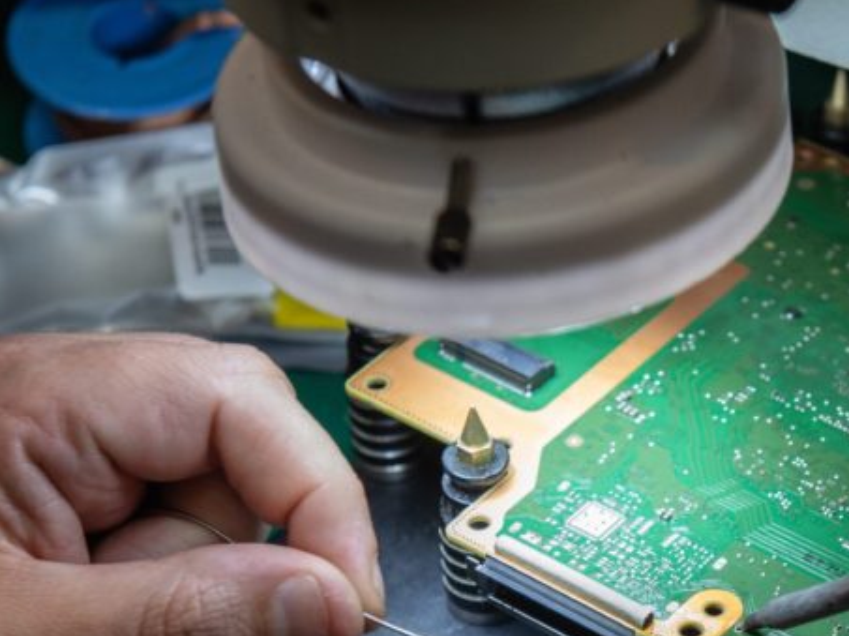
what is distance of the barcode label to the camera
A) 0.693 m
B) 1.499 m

A)

